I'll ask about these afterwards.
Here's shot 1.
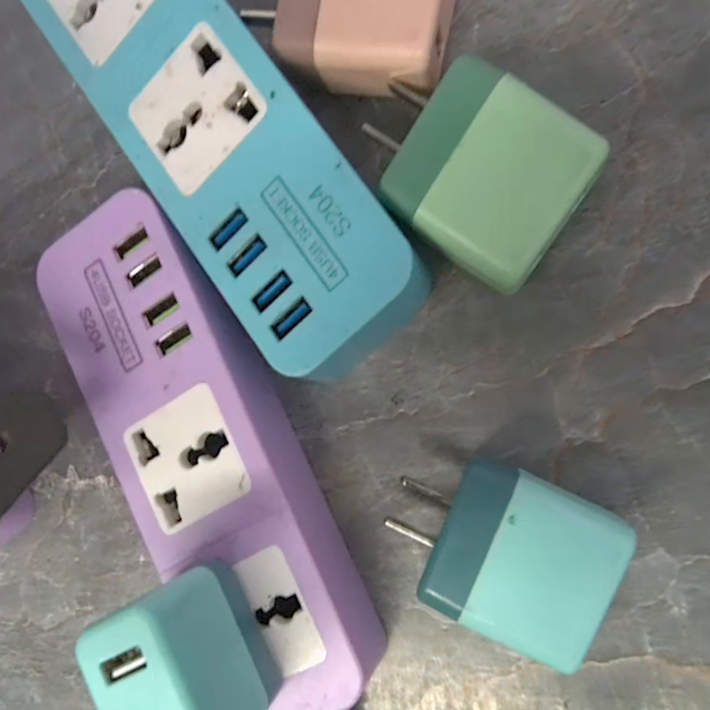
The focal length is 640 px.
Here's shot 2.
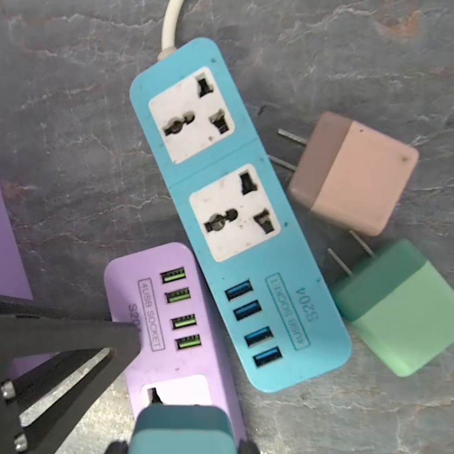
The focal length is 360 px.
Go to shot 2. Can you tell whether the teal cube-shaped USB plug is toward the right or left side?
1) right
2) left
1) right

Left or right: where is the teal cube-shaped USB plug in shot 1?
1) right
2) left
2) left

